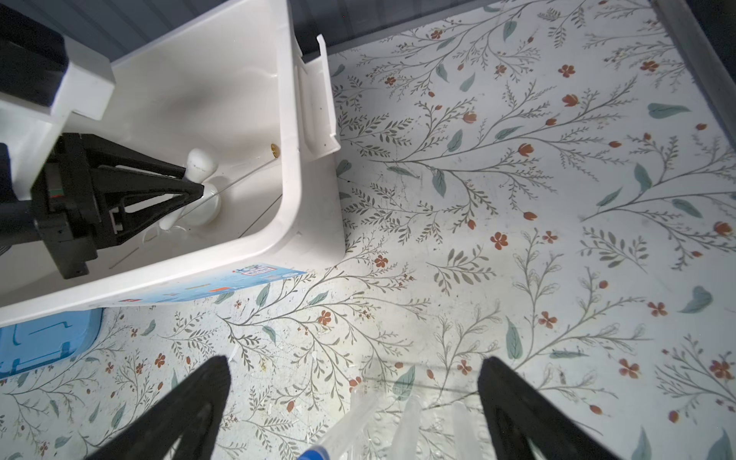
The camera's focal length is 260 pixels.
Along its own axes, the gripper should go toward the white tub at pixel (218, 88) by 6 inches to the left and 3 inches up.
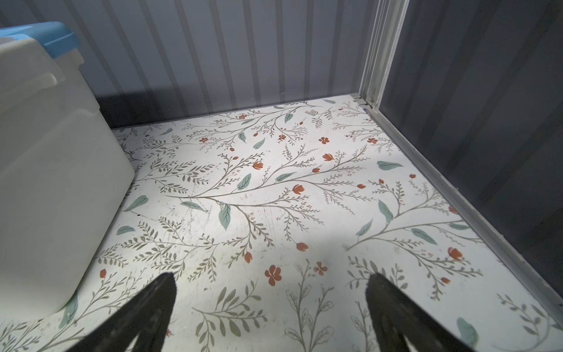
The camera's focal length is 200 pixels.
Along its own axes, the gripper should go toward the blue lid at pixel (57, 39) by 8 inches to the left and 4 inches up.
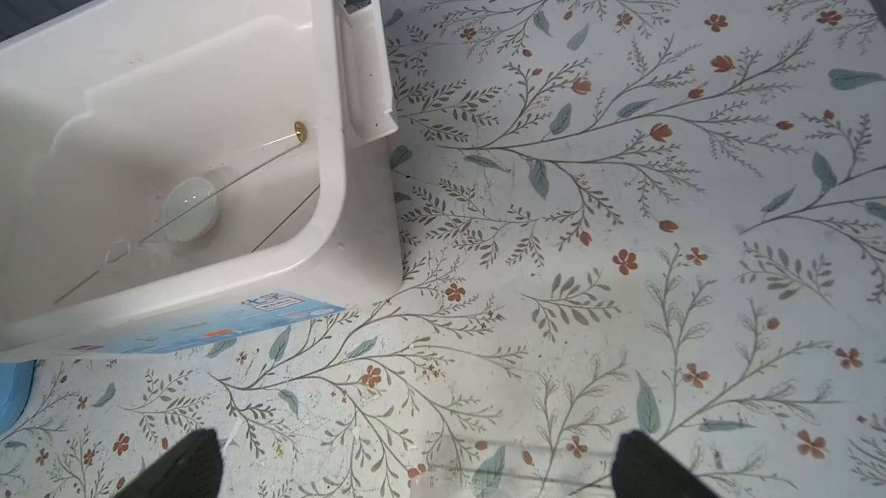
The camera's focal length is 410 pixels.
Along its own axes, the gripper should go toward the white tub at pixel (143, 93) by 9 inches to the left and 1 inch up.
